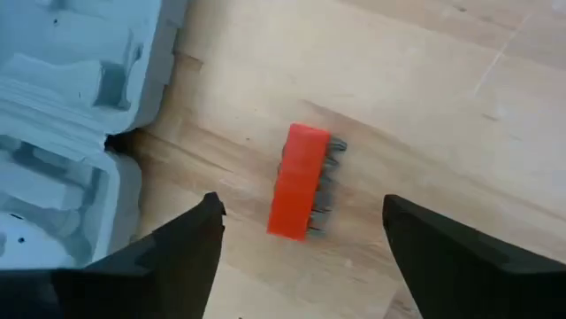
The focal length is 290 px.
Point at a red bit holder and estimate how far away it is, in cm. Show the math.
Position in the image: (307, 162)
Edge pixels: (291, 238), (319, 129)
Apparent size = √((319 − 291)² + (238 − 129)²) = 113 px
Actual size ≈ 4.8 cm
Depth = focal length × actual size / apparent size = 290 × 4.8 / 113 = 12.3 cm
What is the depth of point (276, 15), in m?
0.13
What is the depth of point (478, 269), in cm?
6.4
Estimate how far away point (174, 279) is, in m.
0.07
